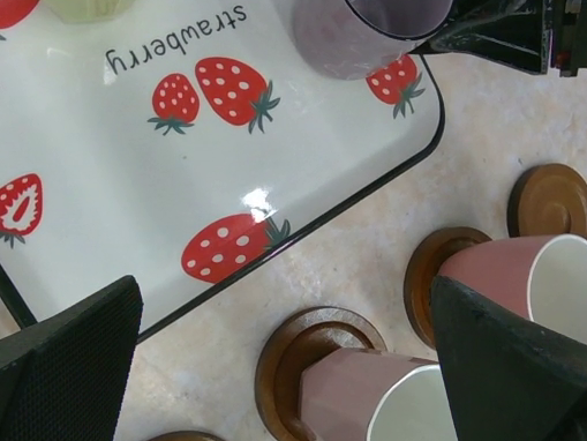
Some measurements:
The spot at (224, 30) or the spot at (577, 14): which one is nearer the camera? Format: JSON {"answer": "spot at (577, 14)"}
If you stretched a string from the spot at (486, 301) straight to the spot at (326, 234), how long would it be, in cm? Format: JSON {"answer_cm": 26.6}
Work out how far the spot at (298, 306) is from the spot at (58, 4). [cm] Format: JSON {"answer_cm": 25.0}
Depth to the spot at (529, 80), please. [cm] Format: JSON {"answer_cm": 48.8}
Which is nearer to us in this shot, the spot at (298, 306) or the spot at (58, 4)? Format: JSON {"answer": "spot at (58, 4)"}
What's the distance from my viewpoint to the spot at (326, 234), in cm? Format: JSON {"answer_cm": 38.6}
